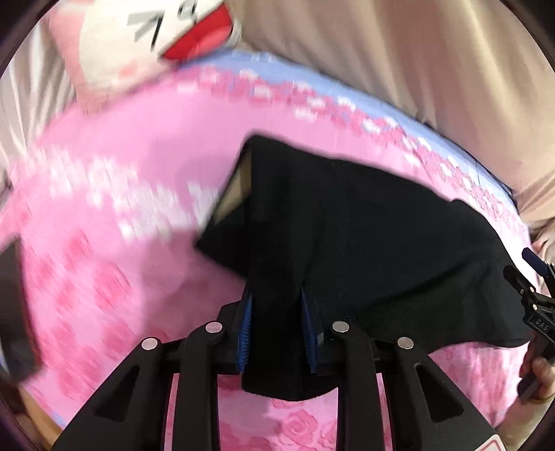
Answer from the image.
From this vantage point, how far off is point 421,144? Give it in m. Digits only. 0.34
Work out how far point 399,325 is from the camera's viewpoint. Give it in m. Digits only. 0.14
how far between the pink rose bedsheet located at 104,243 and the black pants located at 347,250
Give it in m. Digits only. 0.20
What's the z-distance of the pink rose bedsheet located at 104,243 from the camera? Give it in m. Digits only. 0.14
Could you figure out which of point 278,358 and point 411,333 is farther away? point 411,333
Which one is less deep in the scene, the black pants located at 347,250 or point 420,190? black pants located at 347,250
